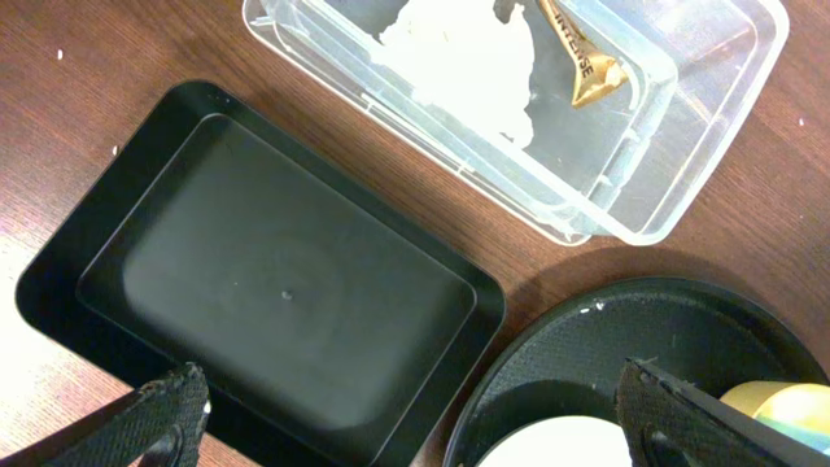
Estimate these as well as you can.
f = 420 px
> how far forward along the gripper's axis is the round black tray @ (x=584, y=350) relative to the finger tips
The approach depth from the fingertips to the round black tray @ (x=584, y=350) is about 19.8 centimetres.
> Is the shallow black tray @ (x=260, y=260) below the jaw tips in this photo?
Nope.
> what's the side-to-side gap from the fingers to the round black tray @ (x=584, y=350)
Centering the tool tip on the round black tray @ (x=584, y=350) calls for a sideways translation of 13.8 centimetres right.
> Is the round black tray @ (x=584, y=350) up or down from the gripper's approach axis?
In the gripper's own frame, pointing straight at the round black tray @ (x=584, y=350) requires the gripper to move down.
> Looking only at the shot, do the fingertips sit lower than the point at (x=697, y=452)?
Nope.
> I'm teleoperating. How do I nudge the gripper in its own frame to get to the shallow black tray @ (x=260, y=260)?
Using the gripper's own axes, the move from the fingertips to the shallow black tray @ (x=260, y=260) is 11.5 centimetres left, 8.1 centimetres down and 19.9 centimetres forward.
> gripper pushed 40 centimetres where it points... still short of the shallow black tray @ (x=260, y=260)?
nope
